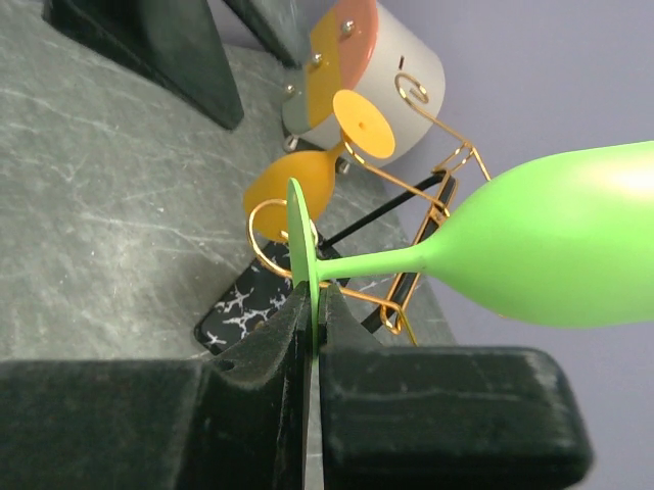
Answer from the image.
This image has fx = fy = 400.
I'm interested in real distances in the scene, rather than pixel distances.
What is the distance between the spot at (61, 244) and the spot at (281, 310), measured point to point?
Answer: 41.7 centimetres.
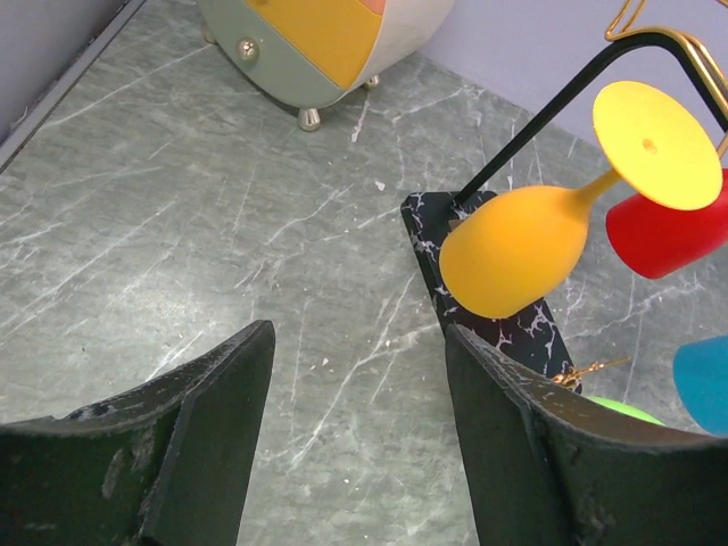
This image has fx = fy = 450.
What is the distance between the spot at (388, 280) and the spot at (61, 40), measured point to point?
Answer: 41.1 centimetres.
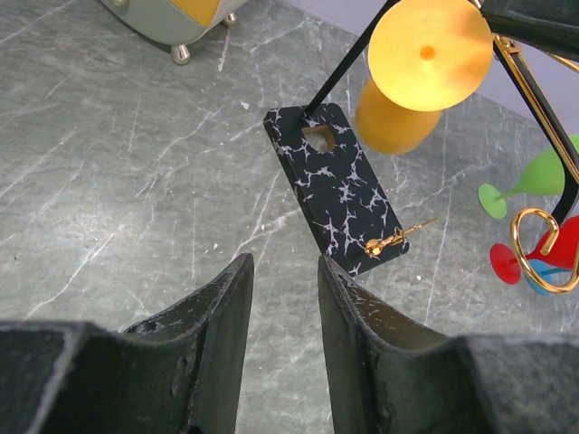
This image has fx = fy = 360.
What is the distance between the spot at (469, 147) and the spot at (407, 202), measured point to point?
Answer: 25.1 centimetres.
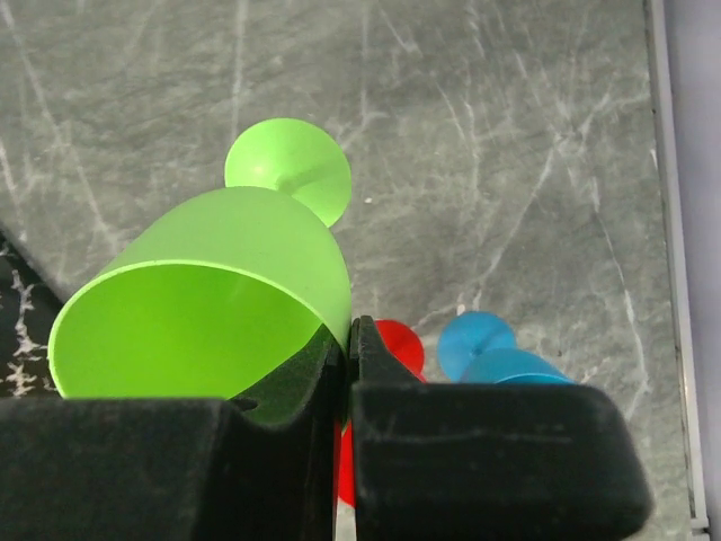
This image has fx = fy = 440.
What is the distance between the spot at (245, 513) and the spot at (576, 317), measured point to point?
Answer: 43.1 centimetres.
